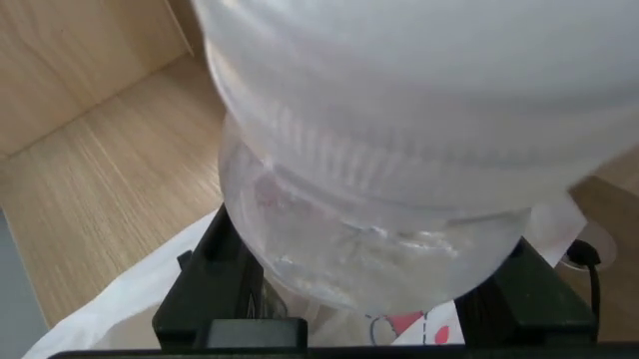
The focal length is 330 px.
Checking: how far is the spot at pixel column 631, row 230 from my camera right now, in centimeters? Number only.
27.9
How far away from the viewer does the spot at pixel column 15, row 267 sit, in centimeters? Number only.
31.4
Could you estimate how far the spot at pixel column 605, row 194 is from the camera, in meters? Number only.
0.277
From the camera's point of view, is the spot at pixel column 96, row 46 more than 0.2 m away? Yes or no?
Yes
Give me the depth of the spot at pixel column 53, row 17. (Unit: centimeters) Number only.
39.7
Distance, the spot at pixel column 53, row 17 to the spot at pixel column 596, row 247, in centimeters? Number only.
63.3
